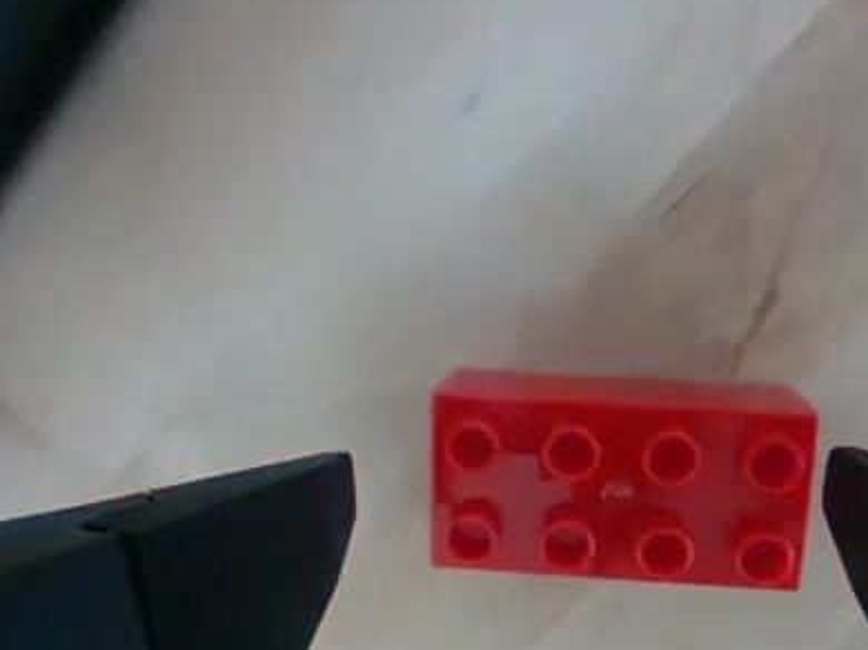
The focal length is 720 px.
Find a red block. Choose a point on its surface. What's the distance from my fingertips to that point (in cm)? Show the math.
Where the fingertips would meet: pixel (590, 483), depth: about 11.0 cm
Red block: pixel (613, 477), depth: about 11.2 cm
Ahead = object depth - fingertip depth = 11.2 - 11.0 = 0.2 cm
Right of the fingertips: about 0.4 cm
Down from the fingertips: about 0.0 cm
Total distance = sqrt(ahead^2 + right^2 + down^2) = sqrt(0.2^2 + 0.4^2 + 0.0^2) = 0.4 cm
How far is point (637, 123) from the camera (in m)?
0.116
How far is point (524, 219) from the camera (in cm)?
11.9
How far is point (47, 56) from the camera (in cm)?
11.5
